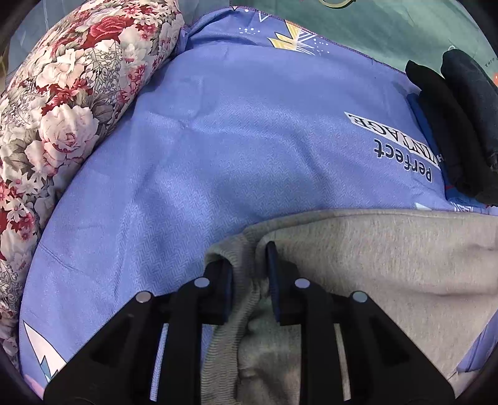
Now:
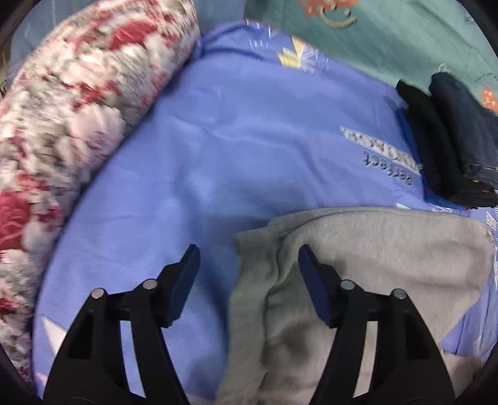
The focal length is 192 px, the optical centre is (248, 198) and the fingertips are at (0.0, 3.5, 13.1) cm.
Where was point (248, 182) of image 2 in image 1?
[231, 181]
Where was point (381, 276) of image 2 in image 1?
[393, 295]
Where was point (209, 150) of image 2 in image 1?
[185, 147]
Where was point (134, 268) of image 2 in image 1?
[101, 282]
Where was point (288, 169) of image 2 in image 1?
[280, 164]
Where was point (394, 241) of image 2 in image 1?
[411, 250]
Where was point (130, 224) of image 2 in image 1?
[100, 232]
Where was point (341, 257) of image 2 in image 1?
[339, 273]
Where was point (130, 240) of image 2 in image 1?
[97, 250]
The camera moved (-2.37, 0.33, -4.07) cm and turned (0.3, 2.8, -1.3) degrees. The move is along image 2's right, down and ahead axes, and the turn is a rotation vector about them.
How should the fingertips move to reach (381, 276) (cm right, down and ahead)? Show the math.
Match in image 1: (393, 295)
Lens distortion: too large to triangulate
Depth ~ 15.2 cm
Right of the camera ~ 13.8 cm
Down from the camera ~ 8.1 cm
Offset = (right, down, depth) - fingertips = (13.8, 8.1, 15.2) - (0.0, 3.5, 13.1) = (13.8, 4.6, 2.1) cm
Is that point where the fingertips would close? no
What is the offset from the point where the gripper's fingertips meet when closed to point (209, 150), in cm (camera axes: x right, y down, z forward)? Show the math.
Match in image 1: (185, 147)
Lens distortion: too large to triangulate
Depth ~ 21.0 cm
Right of the camera ~ -4.5 cm
Down from the camera ~ -5.4 cm
Offset = (right, down, depth) - fingertips = (-4.5, -5.4, 21.0) - (0.0, 3.5, 13.1) = (-4.5, -8.9, 7.9) cm
Is that point where the fingertips would close? no
